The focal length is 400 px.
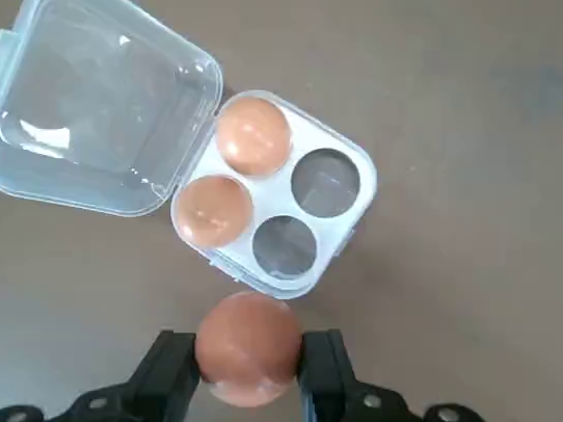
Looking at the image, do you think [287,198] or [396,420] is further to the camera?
[287,198]

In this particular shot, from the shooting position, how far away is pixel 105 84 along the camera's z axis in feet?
0.689

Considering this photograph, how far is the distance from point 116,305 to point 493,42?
0.309m

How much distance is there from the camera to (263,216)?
0.244 meters

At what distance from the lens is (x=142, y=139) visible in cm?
24.2

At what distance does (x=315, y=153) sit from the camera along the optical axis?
0.242 m

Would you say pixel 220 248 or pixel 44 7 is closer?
pixel 44 7

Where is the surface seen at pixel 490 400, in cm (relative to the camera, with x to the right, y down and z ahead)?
(14.1, 12.8, 26.7)

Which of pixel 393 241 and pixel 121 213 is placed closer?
pixel 121 213

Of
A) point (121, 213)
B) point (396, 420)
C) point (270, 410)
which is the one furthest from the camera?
point (270, 410)

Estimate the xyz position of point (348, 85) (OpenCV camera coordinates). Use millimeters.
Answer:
(42, -79, 257)

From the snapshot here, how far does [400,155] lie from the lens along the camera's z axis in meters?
0.257

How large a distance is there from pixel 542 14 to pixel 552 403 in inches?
9.62

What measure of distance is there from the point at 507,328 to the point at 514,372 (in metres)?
0.031

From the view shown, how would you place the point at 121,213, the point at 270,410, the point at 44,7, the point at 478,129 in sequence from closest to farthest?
the point at 44,7, the point at 121,213, the point at 478,129, the point at 270,410

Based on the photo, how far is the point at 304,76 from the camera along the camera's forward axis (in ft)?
0.854

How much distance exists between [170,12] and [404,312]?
253 mm

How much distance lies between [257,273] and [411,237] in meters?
0.103

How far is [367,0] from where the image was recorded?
250 millimetres

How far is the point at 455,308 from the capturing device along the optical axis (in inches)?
10.36

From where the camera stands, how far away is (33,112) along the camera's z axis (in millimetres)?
185

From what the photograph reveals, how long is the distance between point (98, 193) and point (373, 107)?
17.3 cm

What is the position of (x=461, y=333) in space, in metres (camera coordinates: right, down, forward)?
(0.119, 0.081, 0.264)
